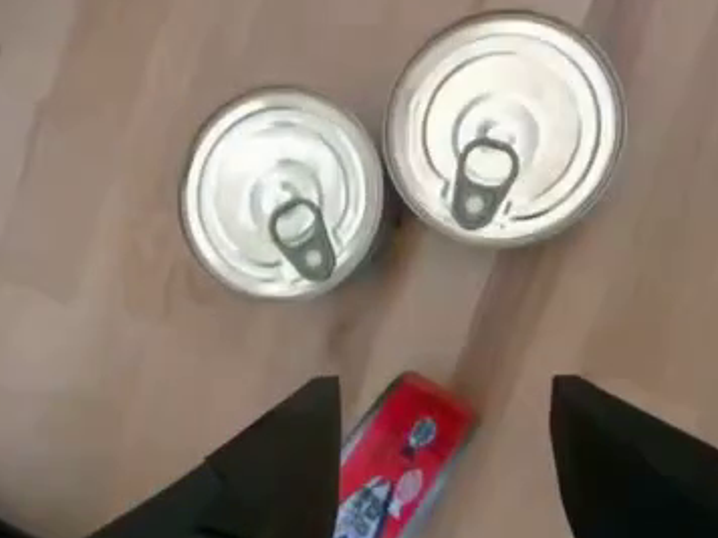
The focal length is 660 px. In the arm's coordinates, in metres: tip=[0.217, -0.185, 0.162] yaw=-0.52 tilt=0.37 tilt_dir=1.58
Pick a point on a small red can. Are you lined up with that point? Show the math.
Small red can: at (392, 470)
Spot straight below the gripper: (480, 330)
Offset right in the image ≈ -0.024 m
Offset up in the image ≈ -0.039 m
Image right, in the arm's axes = (cos(yaw), sin(yaw)) = (cos(-0.52), sin(-0.52)) = (0.868, -0.497)
Image up, in the arm's axes = (-sin(yaw), cos(yaw)) = (0.497, 0.868)
Move = offset right · image right + offset up · image up = -0.024 · (0.868, -0.497) + (-0.039) · (0.497, 0.868) = (-0.040, -0.022) m
New position = tip + move = (0.217, -0.185) + (-0.040, -0.022) = (0.177, -0.207) m
Distance to move = √((-0.040)² + (-0.022)²) = 0.046 m
Lined up (within 0.02 m)? 0.046 ≥ 0.02, so no
